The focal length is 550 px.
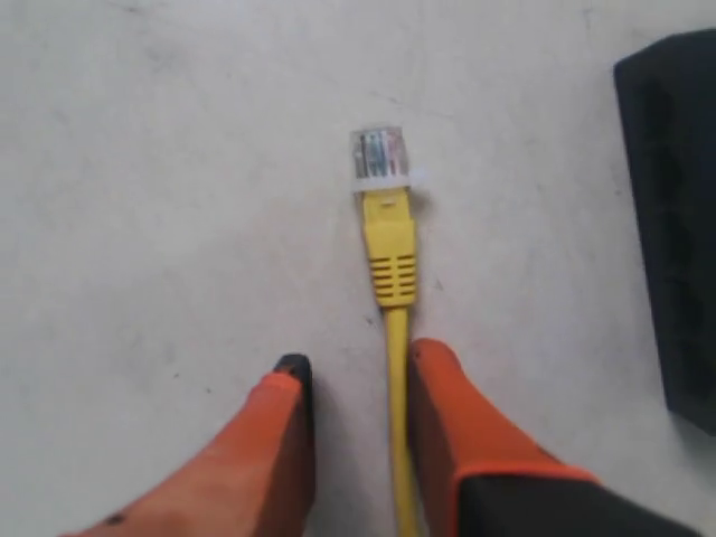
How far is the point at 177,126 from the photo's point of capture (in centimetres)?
13.1

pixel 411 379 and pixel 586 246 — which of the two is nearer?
pixel 411 379

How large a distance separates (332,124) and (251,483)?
8.6 cm

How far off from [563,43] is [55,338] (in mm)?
140

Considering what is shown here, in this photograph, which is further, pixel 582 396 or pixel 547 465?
pixel 582 396

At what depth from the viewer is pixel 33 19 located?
13.0cm

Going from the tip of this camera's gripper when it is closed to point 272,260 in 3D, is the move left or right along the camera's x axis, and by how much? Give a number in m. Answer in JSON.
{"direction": "left", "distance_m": 0.022}

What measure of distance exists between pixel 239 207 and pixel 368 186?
33mm

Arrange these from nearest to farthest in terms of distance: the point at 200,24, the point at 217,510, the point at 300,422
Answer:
1. the point at 217,510
2. the point at 300,422
3. the point at 200,24

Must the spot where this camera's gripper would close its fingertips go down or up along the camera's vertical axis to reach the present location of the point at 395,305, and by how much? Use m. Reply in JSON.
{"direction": "up", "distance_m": 0.020}

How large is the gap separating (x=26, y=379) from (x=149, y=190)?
2.11 inches

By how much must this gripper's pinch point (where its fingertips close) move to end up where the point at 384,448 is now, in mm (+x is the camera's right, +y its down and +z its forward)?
(5, 16, 15)

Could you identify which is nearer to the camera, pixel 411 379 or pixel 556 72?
pixel 411 379

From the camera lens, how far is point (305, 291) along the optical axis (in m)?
0.133

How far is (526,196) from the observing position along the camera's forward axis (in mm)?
134

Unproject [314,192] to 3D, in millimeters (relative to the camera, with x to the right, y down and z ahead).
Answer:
(-10, -13, 133)

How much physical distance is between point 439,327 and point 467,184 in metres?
0.035

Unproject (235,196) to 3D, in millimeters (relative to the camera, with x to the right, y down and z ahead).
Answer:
(-29, -12, 132)

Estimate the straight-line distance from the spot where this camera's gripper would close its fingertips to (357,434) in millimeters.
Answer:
19

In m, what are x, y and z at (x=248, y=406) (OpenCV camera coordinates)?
(-0.018, 0.027, 0.092)

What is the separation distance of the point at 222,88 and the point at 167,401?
0.076m

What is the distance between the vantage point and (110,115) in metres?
0.131

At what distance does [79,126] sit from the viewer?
131 millimetres

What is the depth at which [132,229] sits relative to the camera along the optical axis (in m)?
0.132

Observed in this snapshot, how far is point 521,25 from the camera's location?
133 mm

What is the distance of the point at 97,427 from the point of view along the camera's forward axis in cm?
13.3

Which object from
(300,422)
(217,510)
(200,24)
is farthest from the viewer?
(200,24)
